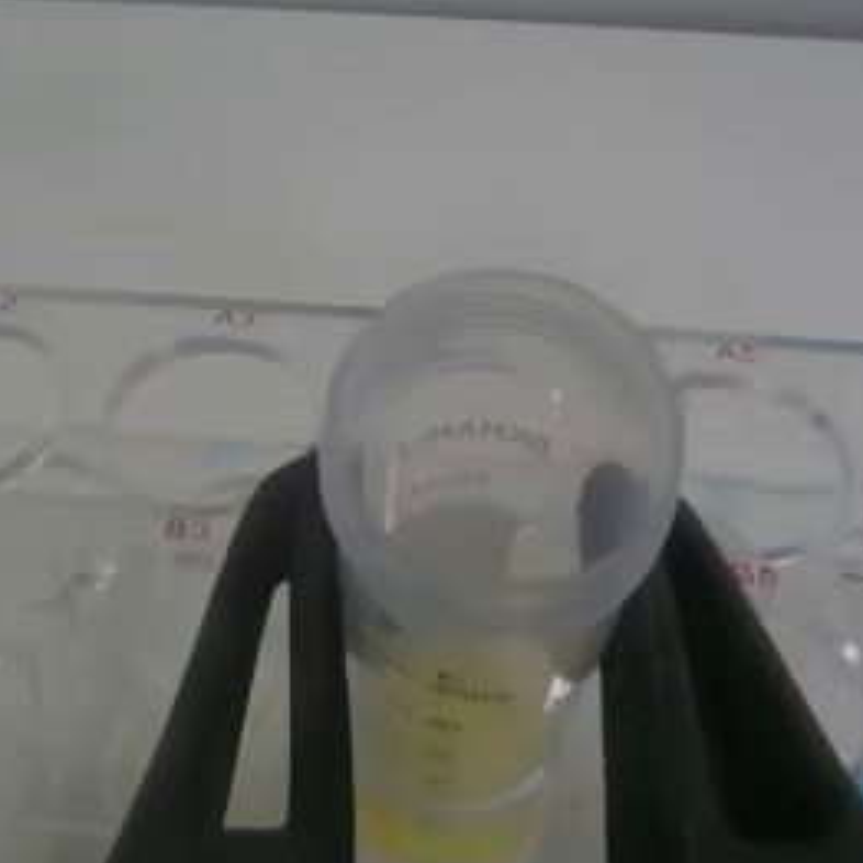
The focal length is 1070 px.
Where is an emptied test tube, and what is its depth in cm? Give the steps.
Position in the image: (499, 390)
Edges: (344, 571), (643, 571)
Size in the image = 643 - 344 = 299 px
Physical size ≈ 2.7 cm
Depth = focal length * physical size / size in the image = 1070 * 2.7 / 299 = 9.7 cm
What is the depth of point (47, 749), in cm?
19.7
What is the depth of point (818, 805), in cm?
8.0
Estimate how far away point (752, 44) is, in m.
0.306
